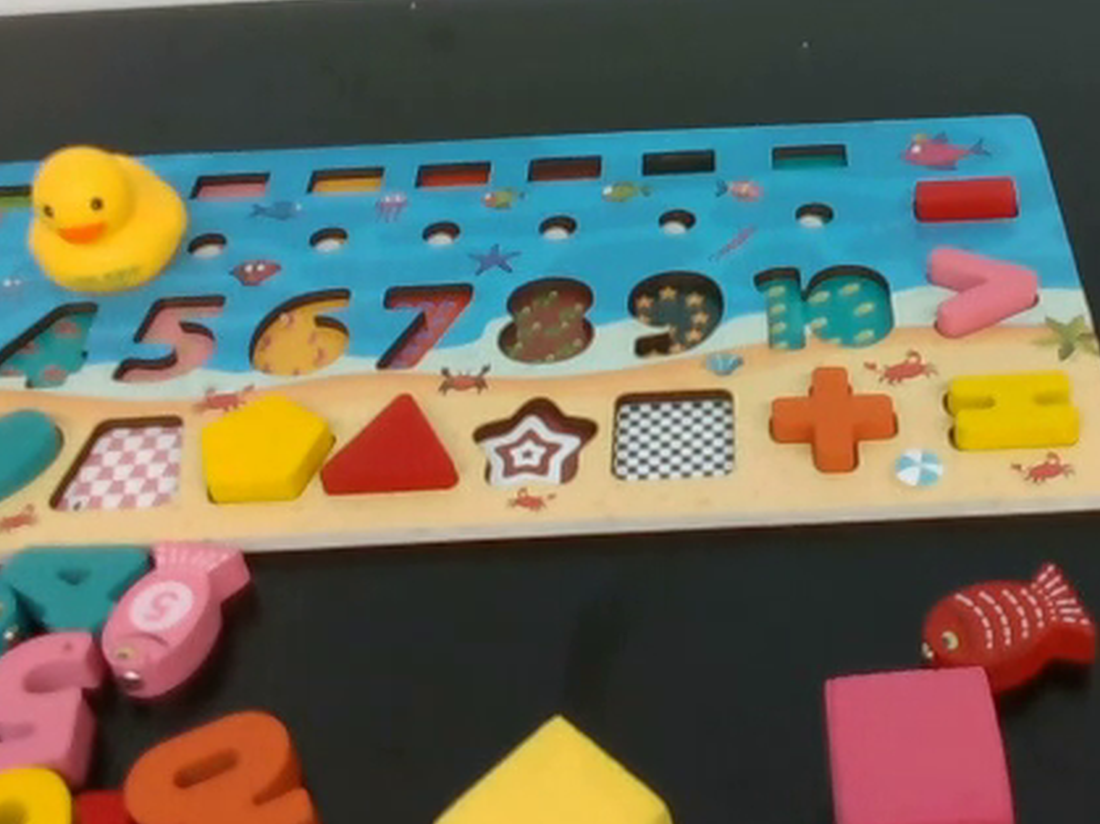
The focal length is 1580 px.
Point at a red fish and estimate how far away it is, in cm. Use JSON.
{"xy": [1009, 628], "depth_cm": 38.9}
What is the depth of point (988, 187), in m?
0.54
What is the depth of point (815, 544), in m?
0.43
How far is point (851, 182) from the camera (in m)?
0.55
